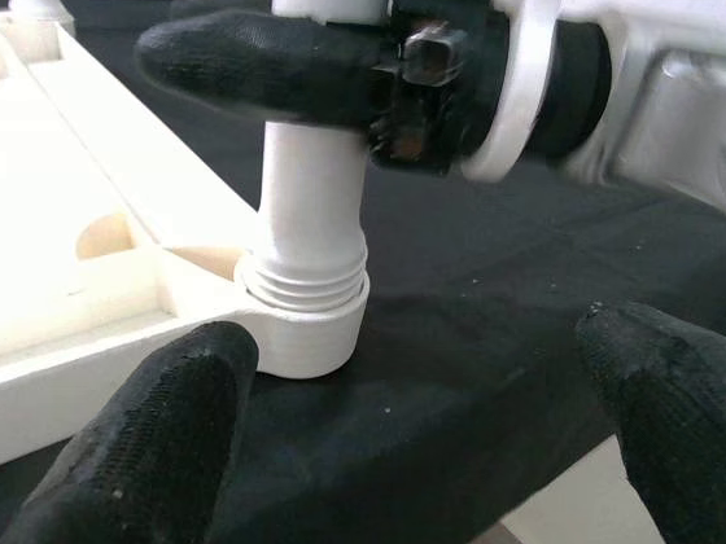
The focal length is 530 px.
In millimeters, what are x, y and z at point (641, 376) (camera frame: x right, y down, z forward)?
(42, 16, 77)

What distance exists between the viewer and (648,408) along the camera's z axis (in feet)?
0.25

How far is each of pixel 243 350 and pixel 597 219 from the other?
38.9 centimetres

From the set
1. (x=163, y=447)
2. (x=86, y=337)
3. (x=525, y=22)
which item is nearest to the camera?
(x=163, y=447)

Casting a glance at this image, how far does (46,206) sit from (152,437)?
272mm

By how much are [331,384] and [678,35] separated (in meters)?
0.18

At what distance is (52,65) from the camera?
474 millimetres

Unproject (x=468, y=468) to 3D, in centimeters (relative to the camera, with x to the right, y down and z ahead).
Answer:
(4.7, 8.7, 23.2)

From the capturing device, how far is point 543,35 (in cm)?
14.8

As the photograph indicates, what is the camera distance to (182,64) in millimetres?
148

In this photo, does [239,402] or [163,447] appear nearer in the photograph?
[163,447]

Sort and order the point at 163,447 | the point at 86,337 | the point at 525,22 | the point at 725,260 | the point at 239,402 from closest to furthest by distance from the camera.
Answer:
the point at 163,447, the point at 239,402, the point at 525,22, the point at 86,337, the point at 725,260

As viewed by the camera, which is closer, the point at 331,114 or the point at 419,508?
the point at 331,114

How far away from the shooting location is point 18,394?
0.17m

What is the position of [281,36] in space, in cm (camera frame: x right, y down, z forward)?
(-2.2, -6.5, 14.6)

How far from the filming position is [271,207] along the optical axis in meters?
0.20

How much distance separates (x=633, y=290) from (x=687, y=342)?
287mm

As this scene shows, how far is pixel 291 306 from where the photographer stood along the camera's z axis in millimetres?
211

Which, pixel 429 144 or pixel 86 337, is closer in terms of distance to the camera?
pixel 429 144

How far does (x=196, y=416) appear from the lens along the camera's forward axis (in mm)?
75

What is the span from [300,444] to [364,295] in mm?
66

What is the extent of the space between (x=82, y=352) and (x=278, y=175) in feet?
0.29

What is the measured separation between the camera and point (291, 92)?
152 millimetres
